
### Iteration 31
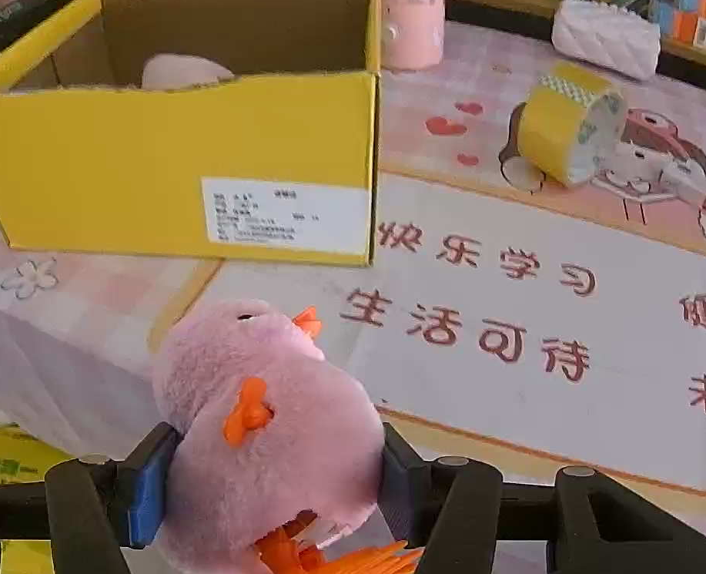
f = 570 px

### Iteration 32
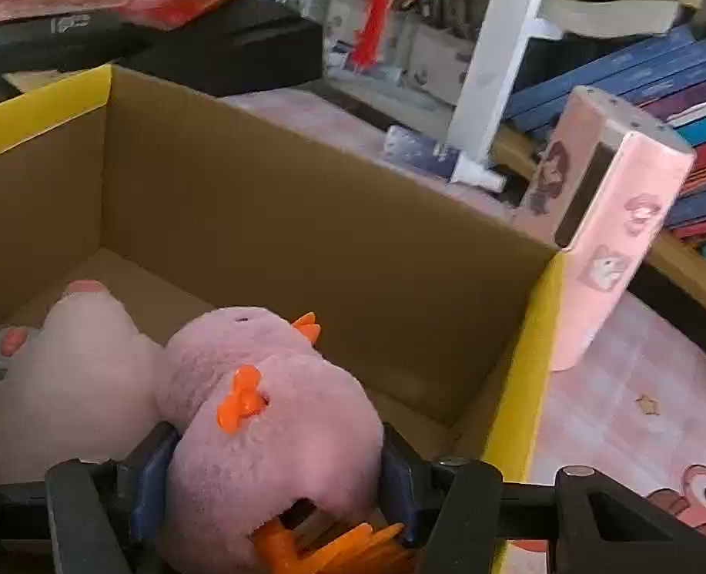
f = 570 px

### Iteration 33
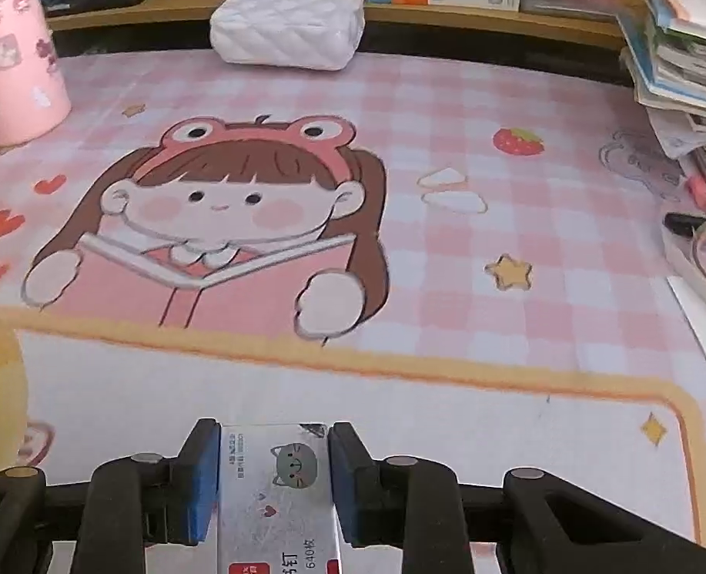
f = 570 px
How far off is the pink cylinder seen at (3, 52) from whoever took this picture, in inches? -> Estimated at 14.2 inches.
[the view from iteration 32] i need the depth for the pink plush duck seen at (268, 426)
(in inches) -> Looks like 4.3 inches.
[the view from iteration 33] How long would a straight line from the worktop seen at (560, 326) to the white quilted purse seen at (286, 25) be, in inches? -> 12.9 inches
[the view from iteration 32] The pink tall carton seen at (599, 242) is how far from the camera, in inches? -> 11.8 inches or so.
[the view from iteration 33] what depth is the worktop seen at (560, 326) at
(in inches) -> The camera is 10.8 inches from the worktop seen at (560, 326).
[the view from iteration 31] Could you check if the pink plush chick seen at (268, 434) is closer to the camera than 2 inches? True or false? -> false
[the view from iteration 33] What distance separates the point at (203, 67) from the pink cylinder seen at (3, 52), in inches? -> Somewhere around 7.5 inches.
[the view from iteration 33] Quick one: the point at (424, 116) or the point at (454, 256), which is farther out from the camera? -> The point at (424, 116) is the farther one.
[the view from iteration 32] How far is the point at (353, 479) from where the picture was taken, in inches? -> The camera is 4.4 inches from the point at (353, 479).
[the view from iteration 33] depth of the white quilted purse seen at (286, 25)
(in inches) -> Estimated at 17.4 inches.
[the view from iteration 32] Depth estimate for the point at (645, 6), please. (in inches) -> I'd estimate 16.9 inches.
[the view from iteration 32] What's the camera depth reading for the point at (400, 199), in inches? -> 9.6 inches.
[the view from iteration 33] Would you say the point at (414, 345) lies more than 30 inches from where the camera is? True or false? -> false
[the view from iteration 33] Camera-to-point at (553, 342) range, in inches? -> It's roughly 10.6 inches from the lens.
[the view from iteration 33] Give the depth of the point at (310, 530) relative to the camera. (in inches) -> 4.5 inches or so.
